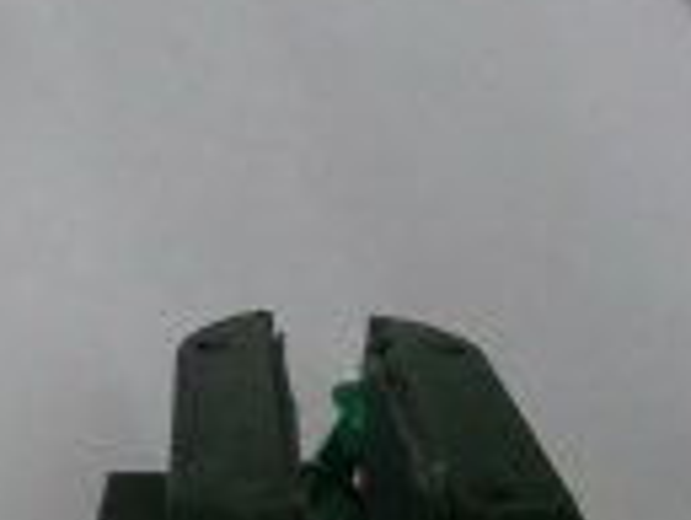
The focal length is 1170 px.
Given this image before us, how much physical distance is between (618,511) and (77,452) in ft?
0.194

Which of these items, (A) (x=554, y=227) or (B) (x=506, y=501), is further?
(A) (x=554, y=227)

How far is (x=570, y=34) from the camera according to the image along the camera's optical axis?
15.9cm

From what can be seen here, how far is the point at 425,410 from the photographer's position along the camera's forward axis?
0.279ft

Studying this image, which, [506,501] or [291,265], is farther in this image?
[291,265]

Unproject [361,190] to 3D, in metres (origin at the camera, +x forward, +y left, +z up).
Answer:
(0.144, -0.002, 0.008)

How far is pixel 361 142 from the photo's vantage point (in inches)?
5.81

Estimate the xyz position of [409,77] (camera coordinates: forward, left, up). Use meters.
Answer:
(0.153, -0.008, 0.023)

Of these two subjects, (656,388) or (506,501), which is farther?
(656,388)

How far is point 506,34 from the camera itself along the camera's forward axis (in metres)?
0.158

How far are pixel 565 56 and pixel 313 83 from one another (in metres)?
0.033

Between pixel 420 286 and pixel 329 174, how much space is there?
1.8 cm

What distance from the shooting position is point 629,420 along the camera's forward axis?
0.438ft

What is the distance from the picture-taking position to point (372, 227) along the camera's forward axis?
14.2 centimetres

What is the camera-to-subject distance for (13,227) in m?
0.136

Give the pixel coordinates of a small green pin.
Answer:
(334, 447)

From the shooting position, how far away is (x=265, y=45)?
0.501 feet
